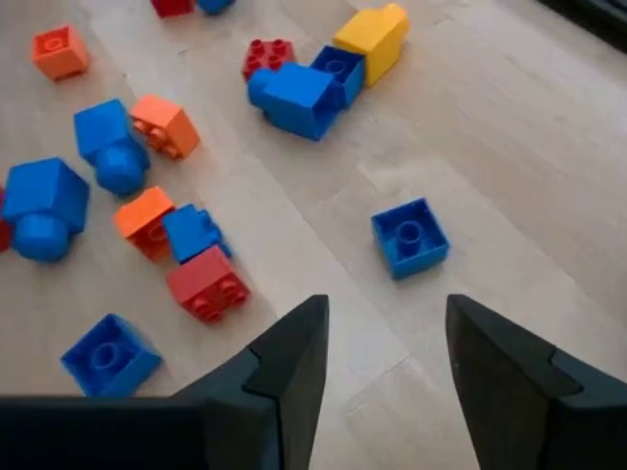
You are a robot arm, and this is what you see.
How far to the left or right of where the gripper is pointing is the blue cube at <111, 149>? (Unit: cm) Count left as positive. +15.8
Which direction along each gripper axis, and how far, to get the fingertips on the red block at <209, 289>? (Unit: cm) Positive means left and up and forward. [+8.0, -4.4, +9.4]
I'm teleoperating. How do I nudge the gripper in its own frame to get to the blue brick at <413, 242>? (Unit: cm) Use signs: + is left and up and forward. [-2.4, -2.4, +10.9]
